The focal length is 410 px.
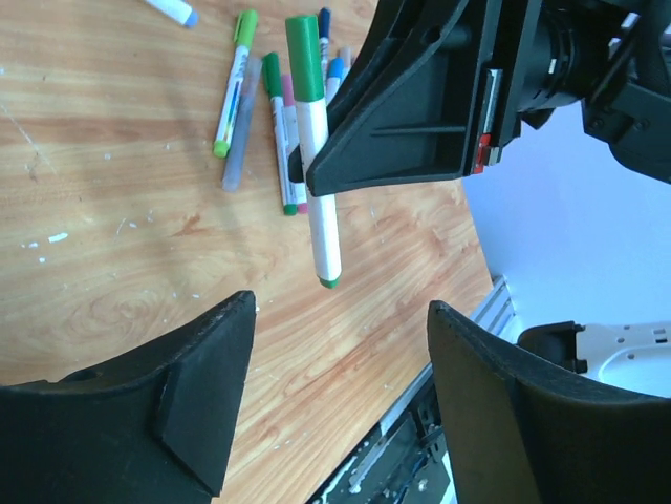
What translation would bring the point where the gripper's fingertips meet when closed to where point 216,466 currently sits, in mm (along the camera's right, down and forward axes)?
(-33, 38, -40)

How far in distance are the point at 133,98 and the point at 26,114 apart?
2.39 inches

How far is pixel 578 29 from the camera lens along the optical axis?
0.221 meters

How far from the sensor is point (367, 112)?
0.172 m

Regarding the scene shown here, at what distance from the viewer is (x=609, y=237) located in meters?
0.630

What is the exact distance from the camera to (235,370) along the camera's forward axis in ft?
0.410

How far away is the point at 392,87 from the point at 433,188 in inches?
16.36

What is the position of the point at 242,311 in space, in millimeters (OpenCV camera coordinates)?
(-32, 18, 132)

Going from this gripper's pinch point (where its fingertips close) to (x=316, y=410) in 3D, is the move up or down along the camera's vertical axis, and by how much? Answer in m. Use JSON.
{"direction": "down", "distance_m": 0.098}

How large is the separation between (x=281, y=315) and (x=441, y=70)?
0.640ft

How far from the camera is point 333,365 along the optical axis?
1.098 ft

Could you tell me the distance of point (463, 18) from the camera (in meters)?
0.174

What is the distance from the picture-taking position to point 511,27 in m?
0.180

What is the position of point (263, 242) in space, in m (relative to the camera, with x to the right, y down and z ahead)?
(-0.058, -0.010, 0.303)

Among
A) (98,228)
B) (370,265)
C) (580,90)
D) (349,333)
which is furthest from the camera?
(370,265)

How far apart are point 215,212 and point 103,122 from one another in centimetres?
8.2

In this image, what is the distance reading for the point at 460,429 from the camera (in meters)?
0.105

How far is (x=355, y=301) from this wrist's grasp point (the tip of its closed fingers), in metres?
0.229

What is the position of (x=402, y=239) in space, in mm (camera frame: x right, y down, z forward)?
(69, -18, 469)

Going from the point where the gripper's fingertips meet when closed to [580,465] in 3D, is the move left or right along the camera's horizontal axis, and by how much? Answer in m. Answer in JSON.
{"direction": "right", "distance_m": 0.034}

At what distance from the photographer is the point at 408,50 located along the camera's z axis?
0.173 m

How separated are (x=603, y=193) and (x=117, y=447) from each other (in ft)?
2.335

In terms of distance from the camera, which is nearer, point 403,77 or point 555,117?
point 403,77

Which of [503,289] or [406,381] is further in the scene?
[503,289]

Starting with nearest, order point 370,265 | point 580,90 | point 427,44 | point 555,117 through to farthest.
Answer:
point 427,44
point 580,90
point 370,265
point 555,117

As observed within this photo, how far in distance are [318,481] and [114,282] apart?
0.198 metres

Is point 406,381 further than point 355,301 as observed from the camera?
Yes
